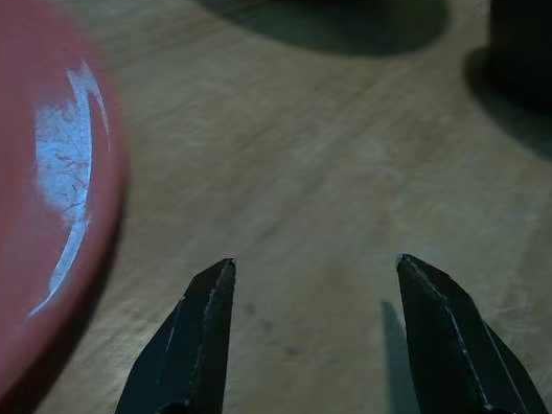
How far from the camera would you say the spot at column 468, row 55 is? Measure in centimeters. 20.8
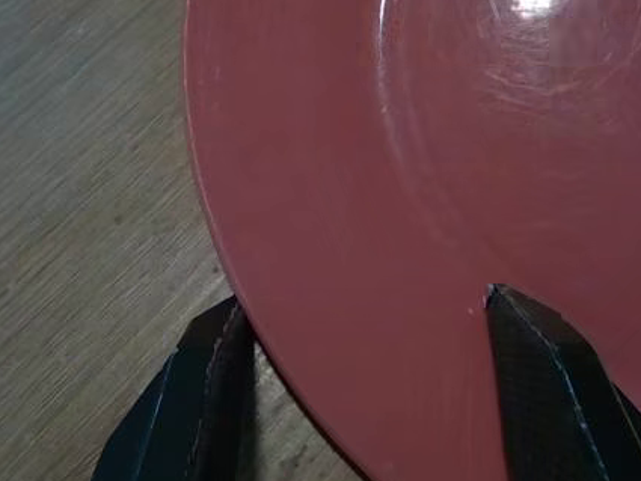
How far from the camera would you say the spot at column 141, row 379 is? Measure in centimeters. 9.1
